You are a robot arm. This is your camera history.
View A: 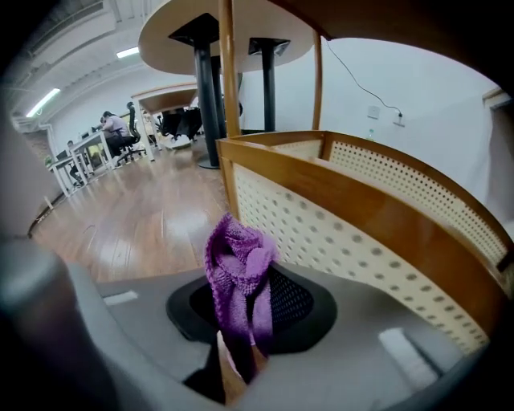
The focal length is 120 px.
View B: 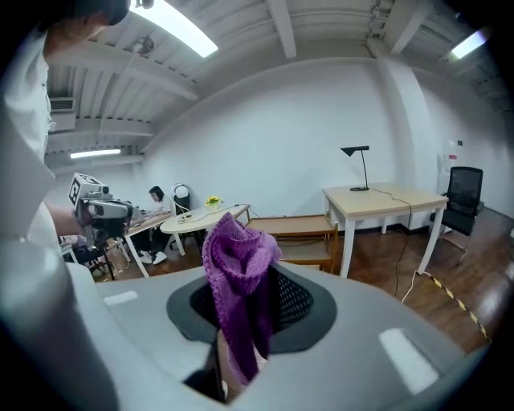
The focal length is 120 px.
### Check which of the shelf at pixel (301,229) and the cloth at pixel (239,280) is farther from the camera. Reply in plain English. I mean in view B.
Of the shelf at pixel (301,229) and the cloth at pixel (239,280), the one sitting further away is the shelf.

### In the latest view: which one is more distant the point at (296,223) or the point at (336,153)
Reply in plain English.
In terms of distance to the camera, between the point at (296,223) and the point at (336,153) the larger belongs to the point at (336,153).

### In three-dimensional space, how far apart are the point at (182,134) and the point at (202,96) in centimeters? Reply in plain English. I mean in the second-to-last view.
The point at (182,134) and the point at (202,96) sit about 123.2 cm from each other.

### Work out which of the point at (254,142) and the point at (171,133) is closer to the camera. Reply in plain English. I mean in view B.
Of the point at (254,142) and the point at (171,133), the one in front from the camera's view is the point at (254,142).

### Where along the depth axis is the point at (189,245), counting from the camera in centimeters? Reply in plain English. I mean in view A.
Along the camera's viewing axis, the point at (189,245) is 23.6 cm out.

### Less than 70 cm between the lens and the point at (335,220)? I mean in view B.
No

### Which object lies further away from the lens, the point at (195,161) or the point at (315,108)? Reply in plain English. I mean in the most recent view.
Measured from the camera, the farther of the point at (195,161) and the point at (315,108) is the point at (195,161).

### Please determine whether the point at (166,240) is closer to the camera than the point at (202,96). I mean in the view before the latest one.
Yes

